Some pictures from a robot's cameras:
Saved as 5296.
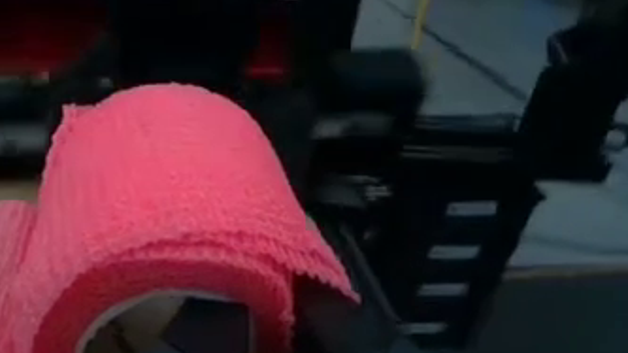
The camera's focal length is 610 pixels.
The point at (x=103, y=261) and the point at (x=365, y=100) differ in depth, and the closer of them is the point at (x=103, y=261).
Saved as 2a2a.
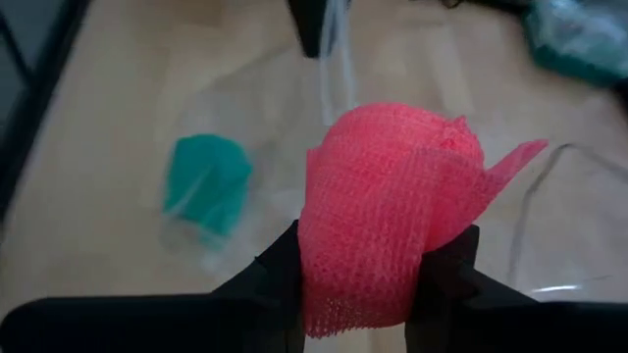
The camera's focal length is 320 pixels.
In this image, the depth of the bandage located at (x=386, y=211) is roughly 75mm.
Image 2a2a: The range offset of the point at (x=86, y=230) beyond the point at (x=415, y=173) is 140mm.
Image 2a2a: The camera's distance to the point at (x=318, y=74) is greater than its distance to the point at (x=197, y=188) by 92mm.
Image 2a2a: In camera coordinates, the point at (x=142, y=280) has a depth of 213mm.
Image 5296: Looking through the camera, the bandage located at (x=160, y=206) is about 84mm away.
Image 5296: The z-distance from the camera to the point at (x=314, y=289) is 91mm.
